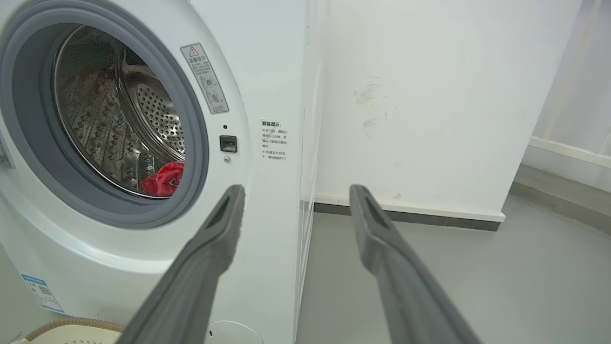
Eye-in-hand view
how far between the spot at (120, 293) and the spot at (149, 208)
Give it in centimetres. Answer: 20.5 centimetres.
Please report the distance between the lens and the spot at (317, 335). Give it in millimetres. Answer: 601 millimetres.
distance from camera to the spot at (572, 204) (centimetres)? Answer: 109.2 centimetres.
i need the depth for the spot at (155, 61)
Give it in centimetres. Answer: 30.4 centimetres.
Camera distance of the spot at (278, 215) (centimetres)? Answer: 35.9 centimetres.
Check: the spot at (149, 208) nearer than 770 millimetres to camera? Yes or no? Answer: Yes.
